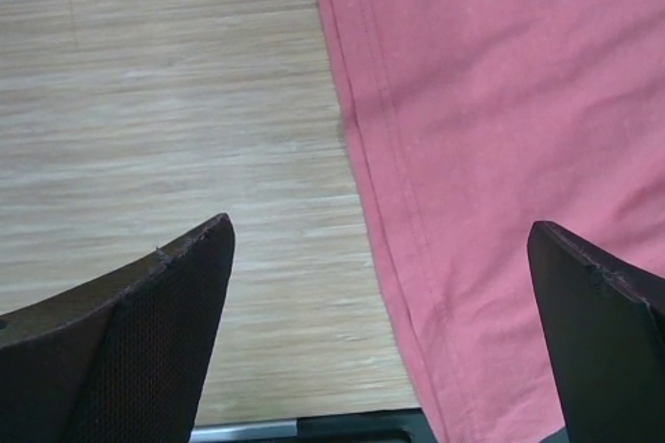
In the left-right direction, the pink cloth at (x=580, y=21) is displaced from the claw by 10.2 cm to the right.
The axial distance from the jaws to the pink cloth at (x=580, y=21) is 15.8 cm.
